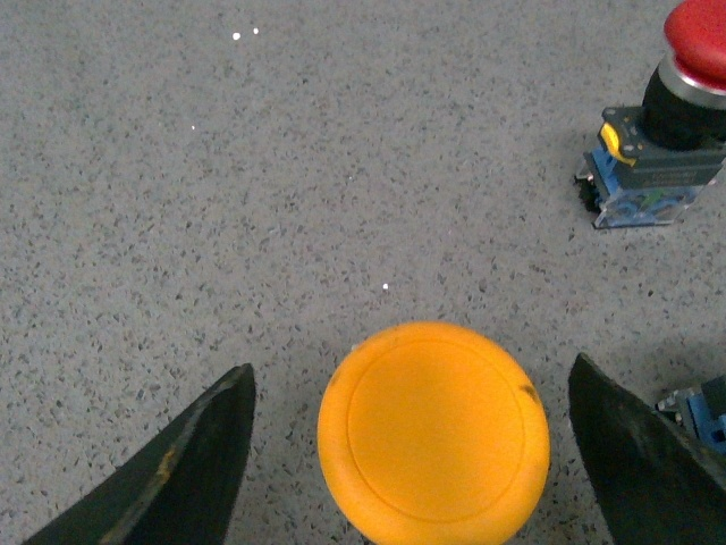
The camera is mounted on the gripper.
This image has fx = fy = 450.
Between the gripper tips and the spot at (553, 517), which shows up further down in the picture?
the spot at (553, 517)
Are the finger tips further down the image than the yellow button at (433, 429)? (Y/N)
N
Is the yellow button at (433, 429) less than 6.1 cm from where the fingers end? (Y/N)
Y
